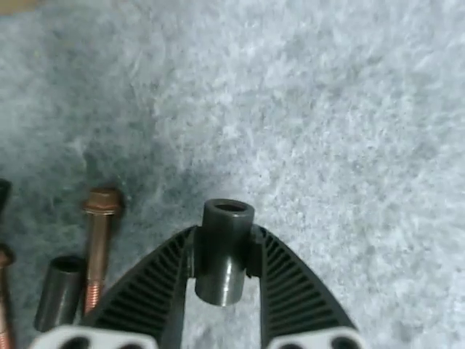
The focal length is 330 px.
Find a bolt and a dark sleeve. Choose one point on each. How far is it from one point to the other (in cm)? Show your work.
Bolt: at (98, 243), depth ≈ 15.9 cm
Dark sleeve: at (223, 251), depth ≈ 10.9 cm
Offset across the image ≈ 6.4 cm
Depth offset = 15.9 - 10.9 = 5.0 cm
Total distance = √(offset across the image² + depth offset²) = √(6.4² + 5.0²) = 8.1 cm
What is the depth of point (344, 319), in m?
0.078
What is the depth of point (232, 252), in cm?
11.0
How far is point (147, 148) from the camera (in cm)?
16.0
